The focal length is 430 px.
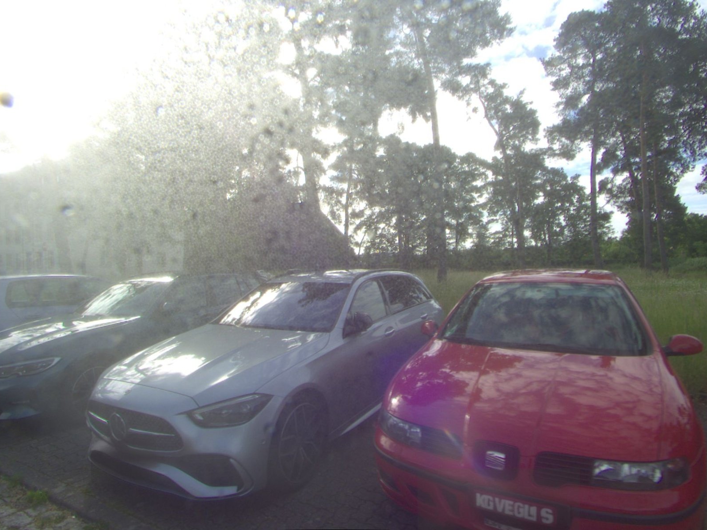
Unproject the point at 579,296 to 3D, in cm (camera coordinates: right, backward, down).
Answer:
(176, -347, 24)

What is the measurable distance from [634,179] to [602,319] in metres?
46.8

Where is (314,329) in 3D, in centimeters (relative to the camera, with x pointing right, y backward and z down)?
(-35, -384, 55)

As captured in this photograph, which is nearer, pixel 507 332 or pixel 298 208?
pixel 507 332

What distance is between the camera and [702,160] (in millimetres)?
39508

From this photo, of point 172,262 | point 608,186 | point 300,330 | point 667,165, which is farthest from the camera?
point 172,262

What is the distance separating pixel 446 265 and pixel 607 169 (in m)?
32.4

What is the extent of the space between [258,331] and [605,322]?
3473 millimetres

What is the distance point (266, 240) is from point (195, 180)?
7.01 ft

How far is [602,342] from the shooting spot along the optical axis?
3136 mm

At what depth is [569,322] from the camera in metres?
4.72

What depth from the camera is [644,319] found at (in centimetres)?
306

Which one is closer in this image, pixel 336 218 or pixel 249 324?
pixel 249 324

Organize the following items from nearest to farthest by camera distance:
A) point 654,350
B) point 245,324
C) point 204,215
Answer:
point 654,350 < point 245,324 < point 204,215

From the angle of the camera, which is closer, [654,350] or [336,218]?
[654,350]

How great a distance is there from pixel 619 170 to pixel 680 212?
21.9ft

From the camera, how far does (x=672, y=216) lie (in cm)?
4499

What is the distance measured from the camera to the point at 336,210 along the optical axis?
565 inches

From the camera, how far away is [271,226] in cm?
1082

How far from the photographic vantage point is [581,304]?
397 cm

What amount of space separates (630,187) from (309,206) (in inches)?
1842

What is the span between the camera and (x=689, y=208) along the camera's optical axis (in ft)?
141

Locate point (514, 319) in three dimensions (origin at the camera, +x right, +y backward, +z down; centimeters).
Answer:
(156, -430, 51)
